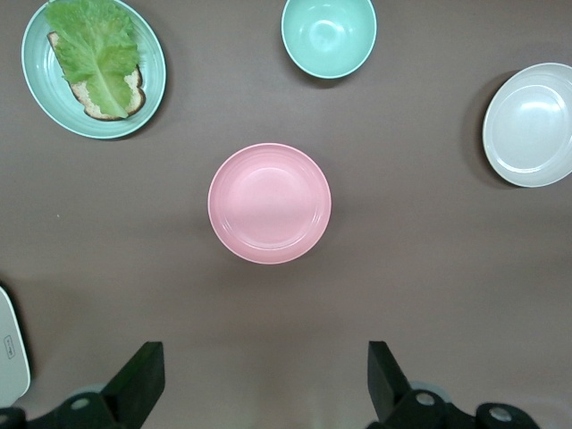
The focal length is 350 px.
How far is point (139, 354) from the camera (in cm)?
13.6
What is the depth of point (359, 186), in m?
0.584
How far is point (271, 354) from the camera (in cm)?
63.9
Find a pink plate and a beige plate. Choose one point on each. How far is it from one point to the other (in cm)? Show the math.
Pink plate: pixel (270, 204), depth ~ 57.9 cm
Beige plate: pixel (531, 124), depth ~ 57.0 cm
Difference in the image plane ~ 45.3 cm
Depth difference = 57.9 - 57.0 = 0.9 cm
Straight-line distance = sqrt(difference in the image plane**2 + depth difference**2) = sqrt(45.3**2 + 0.9**2) = 45.3 cm
